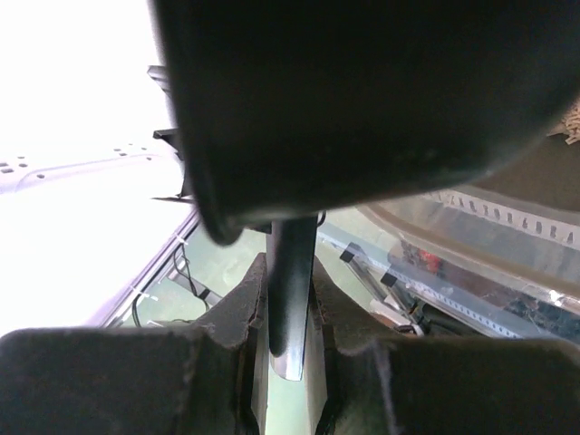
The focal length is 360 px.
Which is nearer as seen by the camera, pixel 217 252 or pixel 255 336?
pixel 255 336

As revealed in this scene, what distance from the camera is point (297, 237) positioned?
0.090m

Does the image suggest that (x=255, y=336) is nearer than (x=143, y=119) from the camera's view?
Yes

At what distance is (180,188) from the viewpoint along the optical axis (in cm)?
44.3

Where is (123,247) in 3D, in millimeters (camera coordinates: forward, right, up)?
(773, -371, -67)

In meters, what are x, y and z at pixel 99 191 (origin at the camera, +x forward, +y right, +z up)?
(0.354, -0.195, 0.026)

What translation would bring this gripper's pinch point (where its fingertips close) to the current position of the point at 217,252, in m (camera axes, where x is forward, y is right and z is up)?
(0.771, -0.193, -0.074)

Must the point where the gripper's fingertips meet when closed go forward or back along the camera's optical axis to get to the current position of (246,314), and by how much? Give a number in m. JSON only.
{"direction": "back", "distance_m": 0.063}

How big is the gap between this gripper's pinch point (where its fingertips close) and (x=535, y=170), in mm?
207

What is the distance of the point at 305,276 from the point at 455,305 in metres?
0.666

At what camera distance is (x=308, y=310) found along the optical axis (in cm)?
10.7

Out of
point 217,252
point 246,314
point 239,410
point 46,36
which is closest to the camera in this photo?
point 239,410

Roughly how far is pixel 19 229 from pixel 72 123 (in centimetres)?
41.6

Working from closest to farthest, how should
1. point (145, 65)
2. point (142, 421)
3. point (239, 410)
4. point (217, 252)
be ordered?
1. point (142, 421)
2. point (239, 410)
3. point (145, 65)
4. point (217, 252)

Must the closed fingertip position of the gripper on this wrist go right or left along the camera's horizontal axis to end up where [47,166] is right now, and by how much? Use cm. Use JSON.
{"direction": "left", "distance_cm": 21.5}

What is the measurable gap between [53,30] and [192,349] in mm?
744

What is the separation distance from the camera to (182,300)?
2.904 feet

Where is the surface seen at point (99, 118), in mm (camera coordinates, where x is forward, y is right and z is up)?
(667, -368, 188)

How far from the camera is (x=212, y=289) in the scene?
93.4 centimetres

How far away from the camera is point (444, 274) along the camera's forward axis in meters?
0.602

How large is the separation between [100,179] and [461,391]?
15.01 inches

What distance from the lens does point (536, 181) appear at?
25.4 cm

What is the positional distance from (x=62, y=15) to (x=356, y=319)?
0.732 metres

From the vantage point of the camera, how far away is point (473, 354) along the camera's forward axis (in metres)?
0.034

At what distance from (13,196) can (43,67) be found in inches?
16.97

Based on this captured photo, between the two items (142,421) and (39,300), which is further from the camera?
(39,300)

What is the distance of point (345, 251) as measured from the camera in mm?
855
